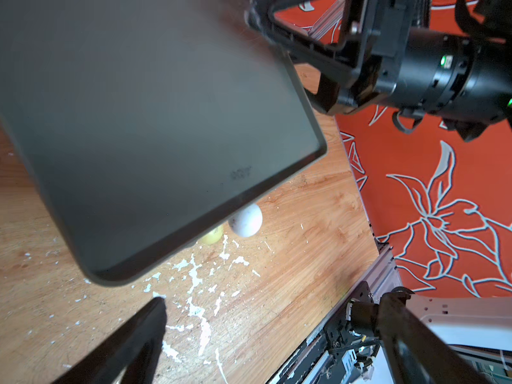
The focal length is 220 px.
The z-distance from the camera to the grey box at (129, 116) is eleven centimetres.
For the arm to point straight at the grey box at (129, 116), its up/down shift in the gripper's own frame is seven centimetres up.
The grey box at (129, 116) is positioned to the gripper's left.
